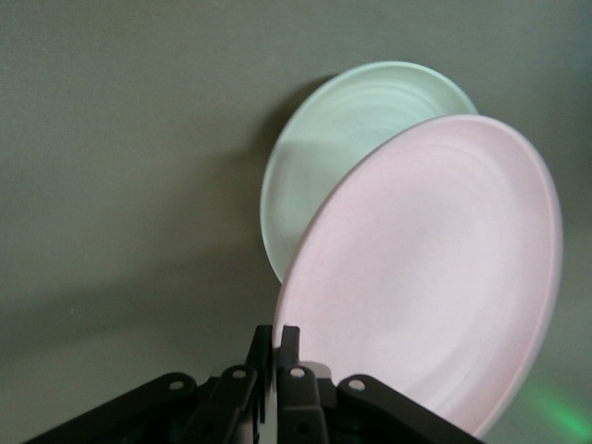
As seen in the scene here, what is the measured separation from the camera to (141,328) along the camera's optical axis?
0.244 meters

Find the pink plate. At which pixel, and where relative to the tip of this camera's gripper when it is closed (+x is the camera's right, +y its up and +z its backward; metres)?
(435, 277), offset (0.081, 0.035, -0.021)

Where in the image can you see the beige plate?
(323, 157)

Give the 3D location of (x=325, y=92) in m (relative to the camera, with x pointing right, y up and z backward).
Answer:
(0.016, 0.083, -0.221)

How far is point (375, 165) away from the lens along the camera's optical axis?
14.6cm

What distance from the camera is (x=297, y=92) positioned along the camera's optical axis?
23.7 centimetres

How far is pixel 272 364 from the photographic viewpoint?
0.140 metres

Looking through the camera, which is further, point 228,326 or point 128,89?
point 228,326

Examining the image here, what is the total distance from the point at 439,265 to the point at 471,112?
0.155 m

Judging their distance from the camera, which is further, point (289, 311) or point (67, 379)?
point (67, 379)

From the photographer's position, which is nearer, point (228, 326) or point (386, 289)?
point (386, 289)

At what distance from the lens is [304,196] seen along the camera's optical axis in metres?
0.243

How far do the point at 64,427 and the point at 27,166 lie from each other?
0.160 metres

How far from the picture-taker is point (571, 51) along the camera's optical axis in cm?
30.8

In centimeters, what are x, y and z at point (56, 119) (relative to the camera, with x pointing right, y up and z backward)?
(-13.3, 5.8, -19.5)

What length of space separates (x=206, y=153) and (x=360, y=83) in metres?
0.108

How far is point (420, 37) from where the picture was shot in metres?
0.257

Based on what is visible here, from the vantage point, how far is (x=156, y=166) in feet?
0.720
